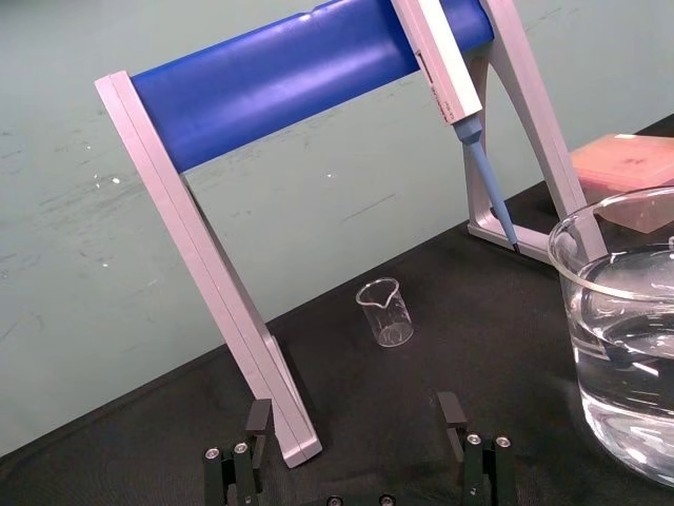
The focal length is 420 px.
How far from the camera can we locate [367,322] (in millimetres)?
399

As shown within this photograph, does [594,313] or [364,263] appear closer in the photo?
[594,313]

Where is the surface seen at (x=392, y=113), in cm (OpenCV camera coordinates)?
(8.6, -23.3, 69.6)

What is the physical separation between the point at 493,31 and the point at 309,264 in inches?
21.65

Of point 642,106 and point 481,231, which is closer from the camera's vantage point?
point 481,231

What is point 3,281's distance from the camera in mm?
637

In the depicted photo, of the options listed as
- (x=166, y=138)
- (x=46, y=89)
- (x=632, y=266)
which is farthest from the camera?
(x=46, y=89)

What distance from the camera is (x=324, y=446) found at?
30.3 cm

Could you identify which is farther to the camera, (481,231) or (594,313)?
(481,231)

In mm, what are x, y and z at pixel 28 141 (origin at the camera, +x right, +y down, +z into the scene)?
(-420, -150, 558)

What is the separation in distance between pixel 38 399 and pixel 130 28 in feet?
2.12

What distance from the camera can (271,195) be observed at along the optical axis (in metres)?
0.70

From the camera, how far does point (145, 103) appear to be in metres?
0.24

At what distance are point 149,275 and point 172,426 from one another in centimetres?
38.9

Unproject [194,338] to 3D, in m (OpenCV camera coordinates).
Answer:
(-0.271, 0.159, 0.772)

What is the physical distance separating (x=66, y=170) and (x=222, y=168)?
21.5cm

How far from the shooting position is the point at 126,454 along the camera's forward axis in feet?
1.17

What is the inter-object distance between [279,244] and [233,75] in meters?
0.51

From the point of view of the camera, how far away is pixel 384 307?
1.078 feet

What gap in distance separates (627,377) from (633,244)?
0.06 metres

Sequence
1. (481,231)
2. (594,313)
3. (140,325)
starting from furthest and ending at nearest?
1. (140,325)
2. (481,231)
3. (594,313)

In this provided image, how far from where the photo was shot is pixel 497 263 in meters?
0.39

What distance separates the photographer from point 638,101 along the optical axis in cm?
87.4
